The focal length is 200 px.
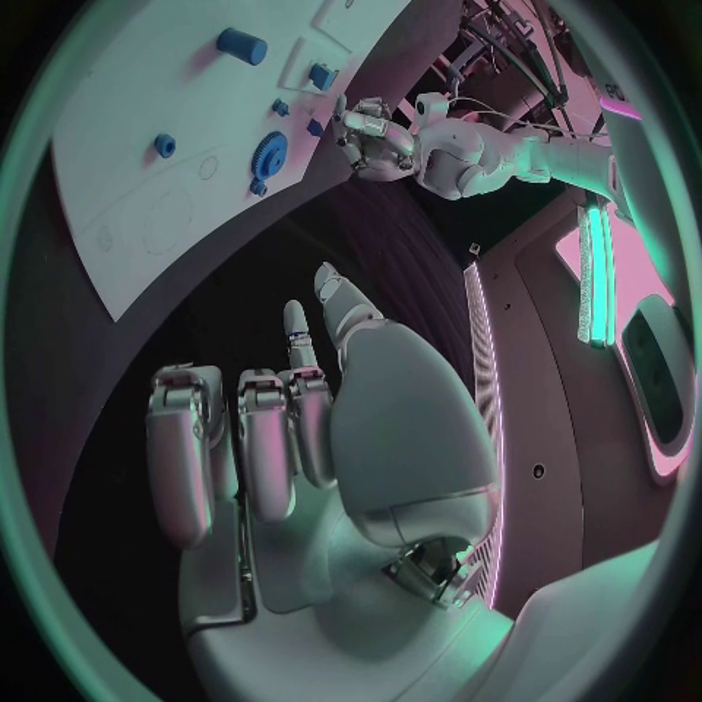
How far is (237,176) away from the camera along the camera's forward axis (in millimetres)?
197

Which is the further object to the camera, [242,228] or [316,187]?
[316,187]

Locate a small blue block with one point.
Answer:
(319, 75)

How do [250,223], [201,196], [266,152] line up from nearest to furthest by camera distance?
[201,196], [266,152], [250,223]

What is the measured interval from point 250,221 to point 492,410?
1.77 metres

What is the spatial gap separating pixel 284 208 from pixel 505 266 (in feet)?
9.04

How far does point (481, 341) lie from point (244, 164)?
218.4cm

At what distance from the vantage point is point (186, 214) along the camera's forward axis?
0.517 ft

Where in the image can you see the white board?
(133,176)

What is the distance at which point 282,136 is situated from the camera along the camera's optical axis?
201mm

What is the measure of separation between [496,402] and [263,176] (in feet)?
5.98

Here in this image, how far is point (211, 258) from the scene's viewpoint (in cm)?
28.6

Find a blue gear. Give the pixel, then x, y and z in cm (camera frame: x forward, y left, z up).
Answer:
[268, 154], at (20.4, 10.4, 21.3)

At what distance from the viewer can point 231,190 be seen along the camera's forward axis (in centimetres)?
20.7

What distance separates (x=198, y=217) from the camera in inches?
7.08

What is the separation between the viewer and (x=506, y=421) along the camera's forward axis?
3.900 ft

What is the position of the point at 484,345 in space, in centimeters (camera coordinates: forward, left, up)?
(169.5, -140.8, 4.4)

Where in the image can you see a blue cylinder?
(240, 44)

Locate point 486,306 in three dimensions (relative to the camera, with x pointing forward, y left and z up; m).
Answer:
(1.977, -1.685, 0.431)

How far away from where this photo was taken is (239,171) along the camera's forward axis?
0.634 feet

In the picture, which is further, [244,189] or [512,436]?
[512,436]
